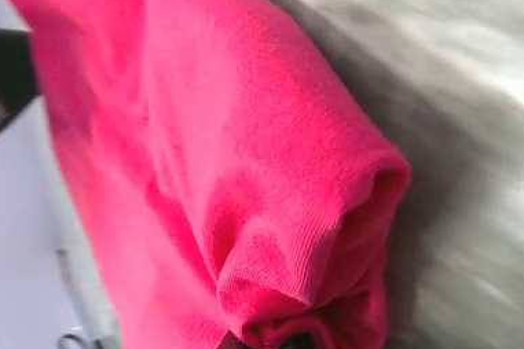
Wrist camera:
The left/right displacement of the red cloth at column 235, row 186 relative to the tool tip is 0.7 cm left.
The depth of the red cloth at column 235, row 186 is 11.6 cm.
